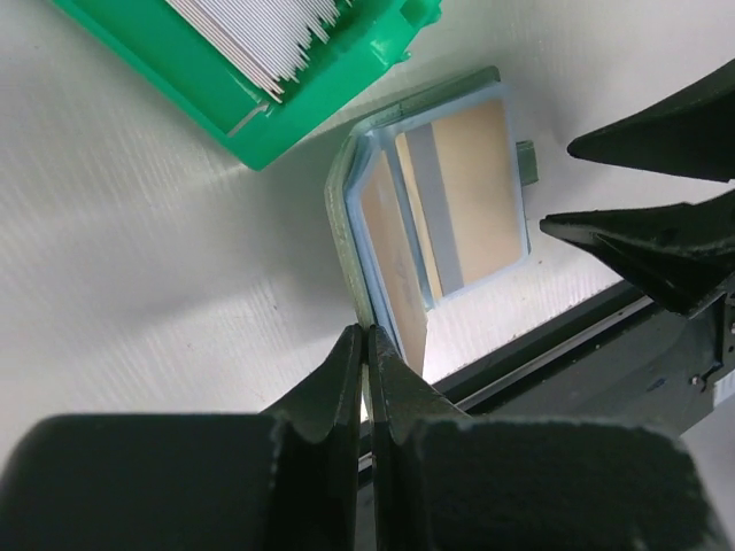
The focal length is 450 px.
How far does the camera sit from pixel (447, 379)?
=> 262 millimetres
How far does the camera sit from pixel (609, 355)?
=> 310 millimetres
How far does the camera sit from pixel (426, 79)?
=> 202 millimetres
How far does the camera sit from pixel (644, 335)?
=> 321 millimetres
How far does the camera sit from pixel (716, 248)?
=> 146 millimetres
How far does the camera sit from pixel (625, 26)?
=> 238 millimetres
